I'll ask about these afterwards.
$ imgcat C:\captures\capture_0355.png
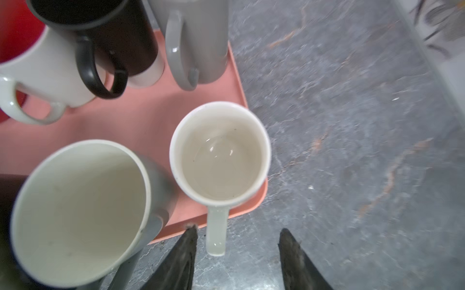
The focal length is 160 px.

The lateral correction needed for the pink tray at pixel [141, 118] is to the left.
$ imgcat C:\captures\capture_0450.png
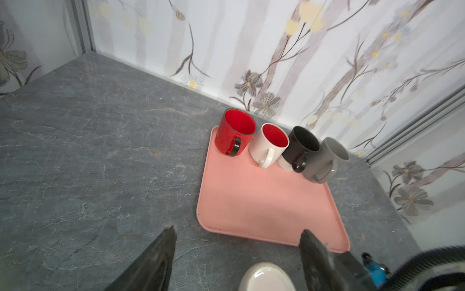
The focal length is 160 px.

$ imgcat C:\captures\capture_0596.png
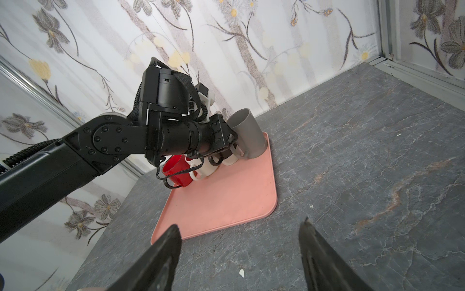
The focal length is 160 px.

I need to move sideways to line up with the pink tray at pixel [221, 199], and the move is 4.2 centimetres to the left.
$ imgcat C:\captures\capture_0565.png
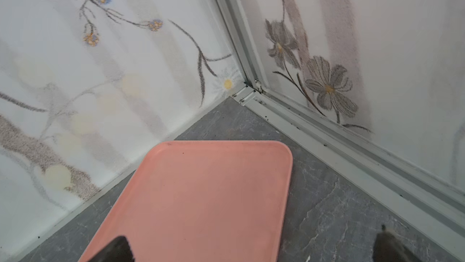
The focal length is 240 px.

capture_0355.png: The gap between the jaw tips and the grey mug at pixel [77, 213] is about 11.9 centimetres.
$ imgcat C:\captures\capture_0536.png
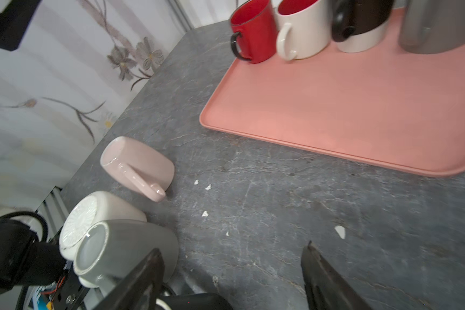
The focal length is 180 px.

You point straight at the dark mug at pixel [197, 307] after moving 2.9 centimetres to the left and 10.1 centimetres down.
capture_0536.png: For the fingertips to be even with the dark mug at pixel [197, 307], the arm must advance 2.7 centimetres.
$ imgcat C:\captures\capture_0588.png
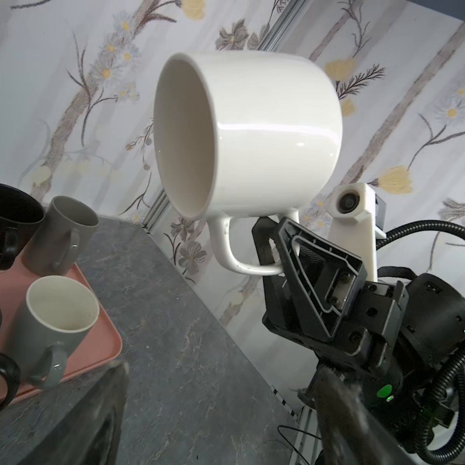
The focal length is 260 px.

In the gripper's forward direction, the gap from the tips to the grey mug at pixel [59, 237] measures 31.0 centimetres.
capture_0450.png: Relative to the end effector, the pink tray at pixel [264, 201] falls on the right.
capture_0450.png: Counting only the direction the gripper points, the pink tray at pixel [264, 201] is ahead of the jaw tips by 22.2 centimetres.
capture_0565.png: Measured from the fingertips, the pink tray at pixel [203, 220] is 25.3 centimetres away.
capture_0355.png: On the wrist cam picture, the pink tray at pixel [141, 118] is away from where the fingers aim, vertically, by 1.7 centimetres up.
